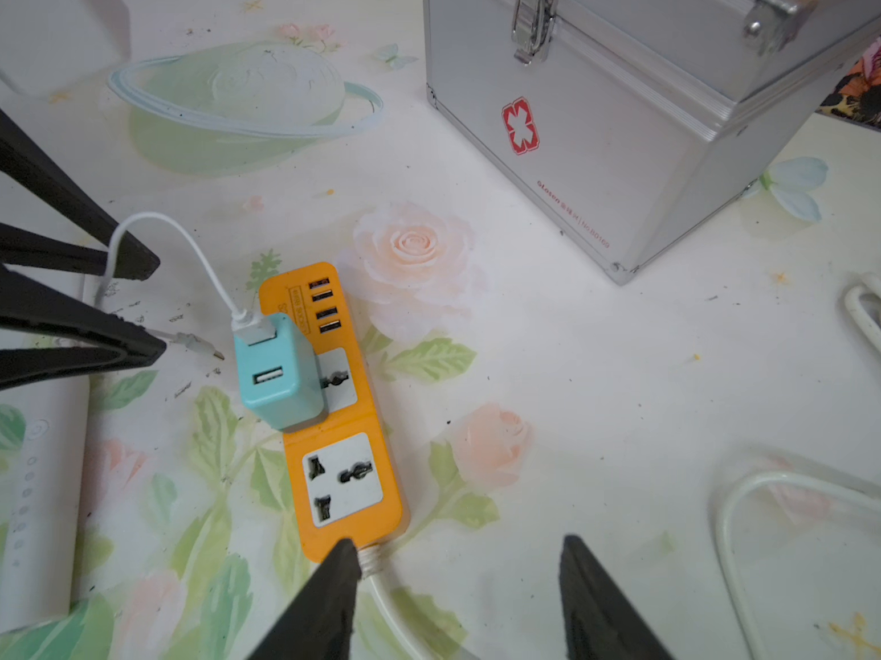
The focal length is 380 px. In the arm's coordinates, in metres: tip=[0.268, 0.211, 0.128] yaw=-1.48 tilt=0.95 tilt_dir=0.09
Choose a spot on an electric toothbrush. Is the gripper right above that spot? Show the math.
Electric toothbrush: at (39, 509)
Where the gripper would land: (459, 551)
Error right in the image ≈ -0.209 m
Error up in the image ≈ 0.015 m
Image right, in the arm's axes = (cos(yaw), sin(yaw)) = (cos(-1.48), sin(-1.48)) = (0.091, -0.996)
Image up, in the arm's axes = (-sin(yaw), cos(yaw)) = (0.996, 0.091)
Move = error right · image right + error up · image up = -0.209 · (0.091, -0.996) + 0.015 · (0.996, 0.091) = (-0.004, 0.210) m
Target = tip + move = (0.268, 0.211) + (-0.004, 0.210) = (0.264, 0.421) m
Distance to move = √((-0.004)² + 0.210²) = 0.210 m
Lined up (within 0.02 m)? 0.210 ≥ 0.02, so no
